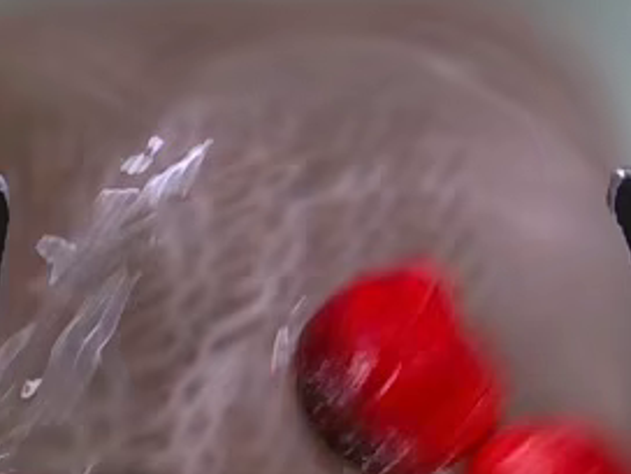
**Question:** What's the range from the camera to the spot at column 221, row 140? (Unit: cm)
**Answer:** 16.7 centimetres

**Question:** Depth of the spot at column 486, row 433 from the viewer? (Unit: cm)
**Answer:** 14.5 centimetres

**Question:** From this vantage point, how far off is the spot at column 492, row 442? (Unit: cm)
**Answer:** 14.4 centimetres

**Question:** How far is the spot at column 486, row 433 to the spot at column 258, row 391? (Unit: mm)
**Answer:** 37 millimetres

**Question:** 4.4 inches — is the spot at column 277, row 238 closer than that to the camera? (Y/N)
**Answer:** N

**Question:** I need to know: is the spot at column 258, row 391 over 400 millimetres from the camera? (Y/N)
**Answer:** N

